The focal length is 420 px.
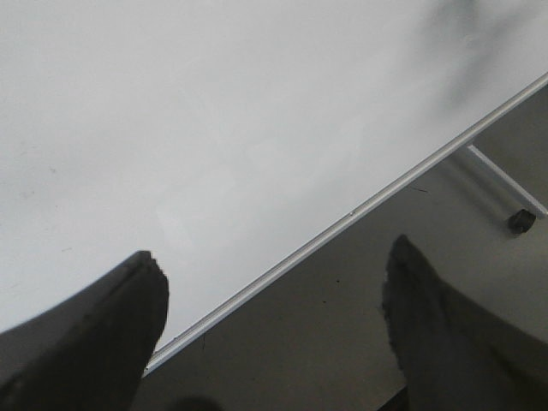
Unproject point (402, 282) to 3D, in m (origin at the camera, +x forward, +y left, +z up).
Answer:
(0.103, -0.031, -0.024)

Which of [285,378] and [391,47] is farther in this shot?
[285,378]

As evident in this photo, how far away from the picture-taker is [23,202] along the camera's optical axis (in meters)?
0.322

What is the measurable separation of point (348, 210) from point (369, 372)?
714 mm

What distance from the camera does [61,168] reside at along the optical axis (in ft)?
1.069

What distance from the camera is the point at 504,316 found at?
109.7 centimetres

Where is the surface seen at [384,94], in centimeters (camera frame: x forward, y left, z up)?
(45.1, -11.7, 9.8)

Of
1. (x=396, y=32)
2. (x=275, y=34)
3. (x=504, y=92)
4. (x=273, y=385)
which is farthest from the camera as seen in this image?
(x=273, y=385)

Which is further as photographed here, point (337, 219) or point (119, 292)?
point (337, 219)

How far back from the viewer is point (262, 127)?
0.396m

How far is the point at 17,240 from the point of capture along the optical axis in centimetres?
32.9

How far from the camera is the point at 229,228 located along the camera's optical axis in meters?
0.422

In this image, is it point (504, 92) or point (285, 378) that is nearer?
point (504, 92)

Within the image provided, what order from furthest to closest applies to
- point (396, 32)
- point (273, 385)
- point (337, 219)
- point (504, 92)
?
1. point (273, 385)
2. point (504, 92)
3. point (337, 219)
4. point (396, 32)

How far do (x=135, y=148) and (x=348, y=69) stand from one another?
21.8cm

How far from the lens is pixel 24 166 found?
12.32 inches

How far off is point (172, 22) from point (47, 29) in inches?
3.43

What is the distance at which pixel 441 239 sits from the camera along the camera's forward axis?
1203 millimetres

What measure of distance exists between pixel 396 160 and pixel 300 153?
14.1cm

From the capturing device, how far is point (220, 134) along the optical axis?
1.248ft

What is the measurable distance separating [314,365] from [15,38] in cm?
98.8

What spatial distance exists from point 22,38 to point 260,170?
0.719 feet

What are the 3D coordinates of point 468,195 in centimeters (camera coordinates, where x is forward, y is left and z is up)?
(126.3, -58.0, -2.7)
